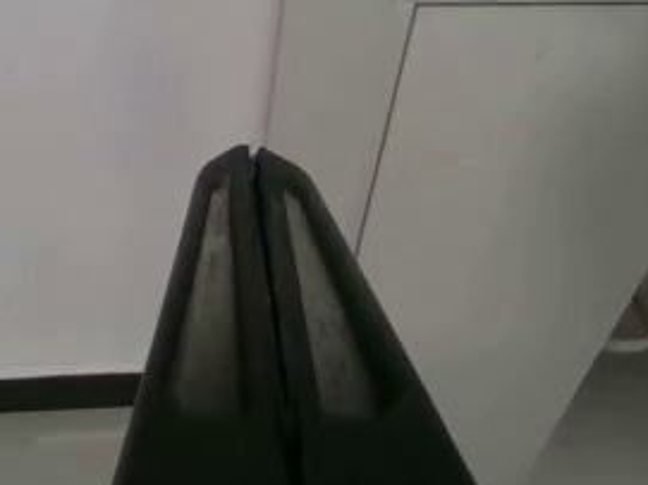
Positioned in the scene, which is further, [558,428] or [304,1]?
[558,428]

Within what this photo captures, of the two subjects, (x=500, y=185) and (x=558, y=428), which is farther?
(x=558, y=428)

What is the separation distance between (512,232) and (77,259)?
509 mm

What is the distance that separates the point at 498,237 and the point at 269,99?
0.31 m

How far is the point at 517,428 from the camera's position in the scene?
77.8 cm

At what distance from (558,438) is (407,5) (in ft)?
2.34

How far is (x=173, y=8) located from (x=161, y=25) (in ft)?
0.07

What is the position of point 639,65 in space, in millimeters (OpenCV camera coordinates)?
(180, -104, 487)

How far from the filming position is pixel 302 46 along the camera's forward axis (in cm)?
63.6

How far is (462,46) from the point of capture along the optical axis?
0.44 m

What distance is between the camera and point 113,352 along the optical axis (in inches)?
38.99

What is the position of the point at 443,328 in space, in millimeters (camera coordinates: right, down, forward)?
(87, 65, 624)

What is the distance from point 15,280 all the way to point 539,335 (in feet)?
1.85

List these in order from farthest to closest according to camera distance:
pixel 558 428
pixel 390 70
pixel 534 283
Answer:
1. pixel 558 428
2. pixel 534 283
3. pixel 390 70

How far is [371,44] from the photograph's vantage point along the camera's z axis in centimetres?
47.2

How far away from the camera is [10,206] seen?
793mm

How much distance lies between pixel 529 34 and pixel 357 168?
12.8 centimetres

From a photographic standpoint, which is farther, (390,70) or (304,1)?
(304,1)

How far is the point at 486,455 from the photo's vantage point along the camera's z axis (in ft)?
2.63

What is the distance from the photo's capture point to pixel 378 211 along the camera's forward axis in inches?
19.90

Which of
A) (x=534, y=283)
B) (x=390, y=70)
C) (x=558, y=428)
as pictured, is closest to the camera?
(x=390, y=70)

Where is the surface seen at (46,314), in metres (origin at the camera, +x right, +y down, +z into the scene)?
(-0.338, 0.088, 0.916)

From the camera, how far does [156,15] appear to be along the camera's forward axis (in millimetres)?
685
